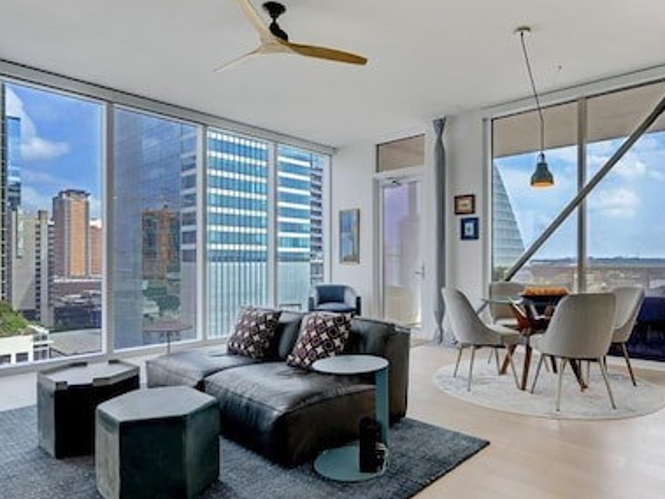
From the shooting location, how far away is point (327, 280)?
306 inches

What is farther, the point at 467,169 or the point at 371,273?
the point at 371,273

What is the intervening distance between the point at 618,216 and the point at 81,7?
5103mm

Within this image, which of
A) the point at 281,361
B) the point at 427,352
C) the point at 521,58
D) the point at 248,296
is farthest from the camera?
the point at 248,296

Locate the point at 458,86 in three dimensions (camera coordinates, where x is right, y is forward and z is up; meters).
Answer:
(1.40, 5.03, 1.75)

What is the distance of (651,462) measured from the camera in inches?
92.6

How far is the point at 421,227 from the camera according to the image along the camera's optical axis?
6.58 meters

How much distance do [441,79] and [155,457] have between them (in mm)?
4255

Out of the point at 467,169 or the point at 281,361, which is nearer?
the point at 281,361

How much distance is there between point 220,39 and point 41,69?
2.04m

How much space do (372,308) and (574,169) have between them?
3480 millimetres

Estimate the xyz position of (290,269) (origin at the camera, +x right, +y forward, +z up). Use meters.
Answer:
(-0.59, 7.25, -0.32)

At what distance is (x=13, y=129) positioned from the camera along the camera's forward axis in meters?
4.93

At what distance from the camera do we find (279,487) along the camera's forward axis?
7.53ft

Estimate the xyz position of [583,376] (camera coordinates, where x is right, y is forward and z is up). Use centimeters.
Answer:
(230, 402, -116)

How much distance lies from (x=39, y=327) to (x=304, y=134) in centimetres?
409

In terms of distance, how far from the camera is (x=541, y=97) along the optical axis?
5.17 m

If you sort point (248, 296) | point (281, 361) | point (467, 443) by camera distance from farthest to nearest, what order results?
point (248, 296), point (281, 361), point (467, 443)

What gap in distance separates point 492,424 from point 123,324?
4.23m

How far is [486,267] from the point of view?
5670mm

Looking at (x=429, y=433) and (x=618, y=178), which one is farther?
(x=618, y=178)

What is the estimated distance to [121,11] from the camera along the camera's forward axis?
3703 mm

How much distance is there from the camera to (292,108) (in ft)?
19.3
